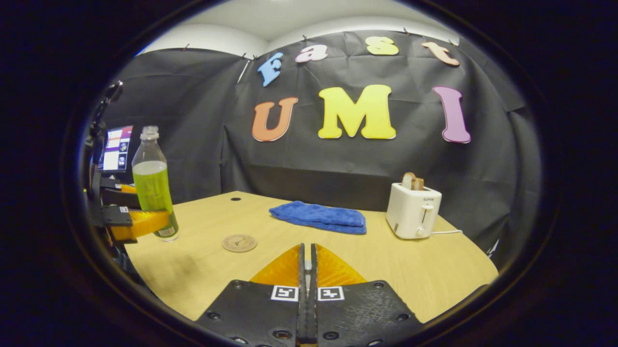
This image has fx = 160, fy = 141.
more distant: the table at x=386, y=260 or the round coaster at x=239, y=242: the round coaster
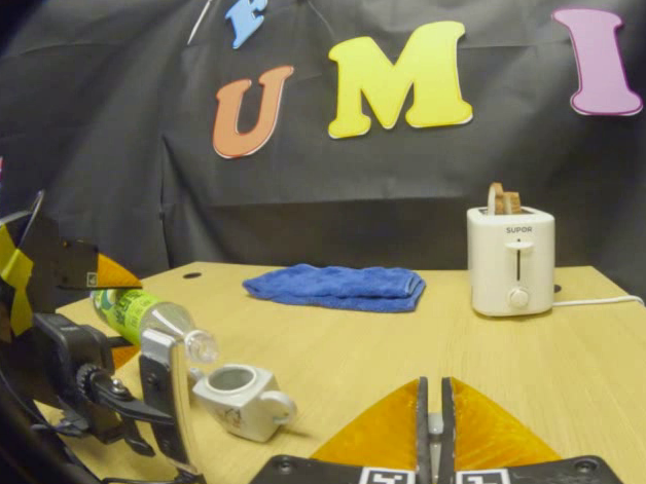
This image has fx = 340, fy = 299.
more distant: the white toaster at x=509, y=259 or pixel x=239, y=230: pixel x=239, y=230
